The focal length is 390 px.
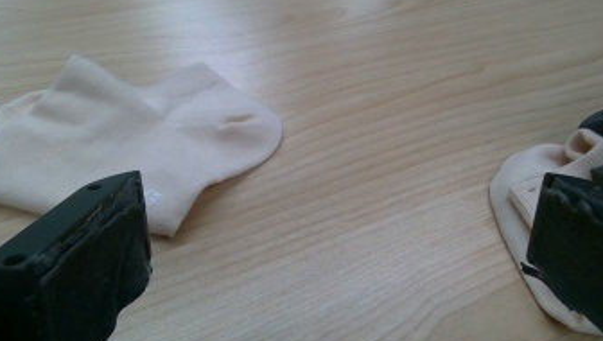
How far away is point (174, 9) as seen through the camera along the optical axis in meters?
0.264

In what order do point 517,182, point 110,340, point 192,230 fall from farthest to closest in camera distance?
1. point 517,182
2. point 192,230
3. point 110,340

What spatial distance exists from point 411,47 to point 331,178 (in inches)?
5.20

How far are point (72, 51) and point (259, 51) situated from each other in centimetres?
10.7

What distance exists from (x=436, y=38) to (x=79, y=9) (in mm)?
238

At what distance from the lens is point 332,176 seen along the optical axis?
176 mm

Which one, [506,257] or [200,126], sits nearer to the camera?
[506,257]

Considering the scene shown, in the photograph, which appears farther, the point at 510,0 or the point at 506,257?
the point at 510,0

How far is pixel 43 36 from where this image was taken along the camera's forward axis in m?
0.230

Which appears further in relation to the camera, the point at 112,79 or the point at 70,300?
the point at 112,79

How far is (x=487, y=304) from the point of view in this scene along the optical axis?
141mm

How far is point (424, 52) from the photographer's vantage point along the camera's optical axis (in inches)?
10.02

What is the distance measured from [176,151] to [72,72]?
0.171ft

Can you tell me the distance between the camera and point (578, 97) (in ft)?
0.773

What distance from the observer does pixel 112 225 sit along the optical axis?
0.074 meters

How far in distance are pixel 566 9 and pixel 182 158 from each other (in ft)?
1.090

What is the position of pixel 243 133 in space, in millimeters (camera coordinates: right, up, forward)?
(-28, 17, 186)

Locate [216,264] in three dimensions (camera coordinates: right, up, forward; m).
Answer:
(-0.031, -0.035, 0.142)

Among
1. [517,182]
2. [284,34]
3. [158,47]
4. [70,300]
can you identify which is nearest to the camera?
[70,300]

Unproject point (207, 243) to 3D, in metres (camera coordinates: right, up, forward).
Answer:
(-0.036, -0.028, 0.148)

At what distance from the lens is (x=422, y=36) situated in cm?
26.8

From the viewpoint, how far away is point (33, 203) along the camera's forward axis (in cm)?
14.4

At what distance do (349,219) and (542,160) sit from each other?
0.099 m
